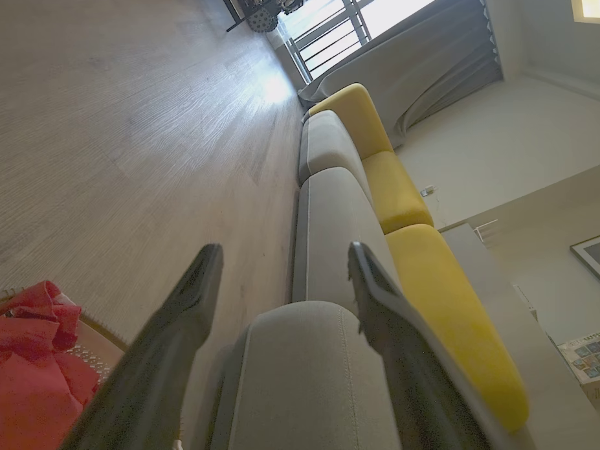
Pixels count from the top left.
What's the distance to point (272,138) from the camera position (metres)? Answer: 1.91
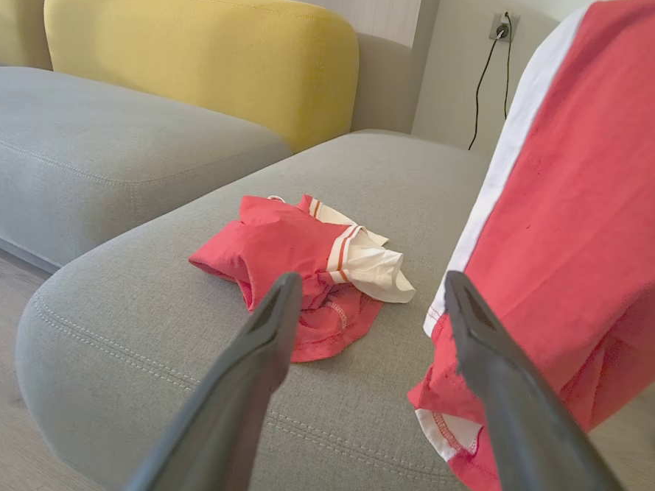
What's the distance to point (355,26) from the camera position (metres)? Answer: 1.15
